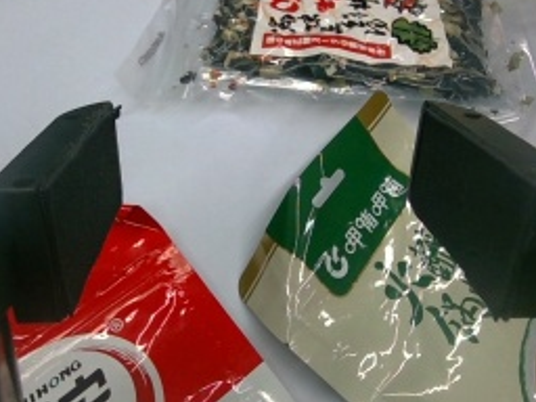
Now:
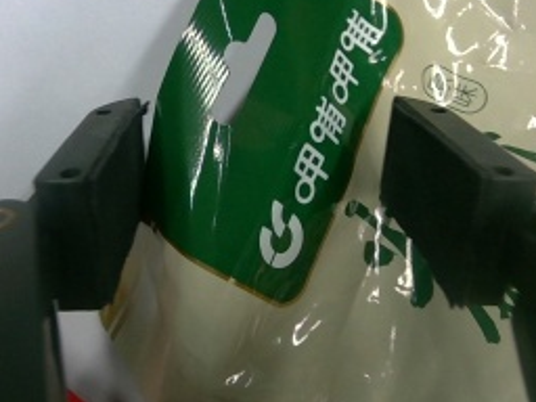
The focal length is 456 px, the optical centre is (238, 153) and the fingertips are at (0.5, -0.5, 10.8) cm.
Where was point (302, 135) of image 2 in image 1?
[351, 222]
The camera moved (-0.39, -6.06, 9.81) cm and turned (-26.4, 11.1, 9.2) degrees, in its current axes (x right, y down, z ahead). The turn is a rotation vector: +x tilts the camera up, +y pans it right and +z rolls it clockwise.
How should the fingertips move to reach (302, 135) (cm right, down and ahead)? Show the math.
Match in image 1: (351, 222)
Lens distortion: small
Without the rotation = (351, 222) rotated by (26.4, -11.1, -9.2) degrees = (255, -5)
Shift in y = -5 - 135 = -140 px
Pixels from centre = -5 - 153 = -158 px
Depth = (focal length × move down - pixels from centre × move ahead) / shift = (456 × (-6.06) - (-158) × 9.81) / (-140) = (-2763.36 - (-1549.98)) / (-140) = -1213.38 / (-140) = 8.7 cm
Right of the camera = (x - centre x) × depth / focal length = (302 - 238) × 8.7 / 456 = 1.2 cm
Down from the camera = (y - centre y) × depth / focal length = (135 - 153) × 8.7 / 456 = -0.3 cm
Offset = (right, down, depth) - fingertips = (1.2, -0.3, 8.7) - (0.5, -0.5, 10.8) = (0.7, 0.2, -2.1) cm
Is that point where the fingertips would close? yes
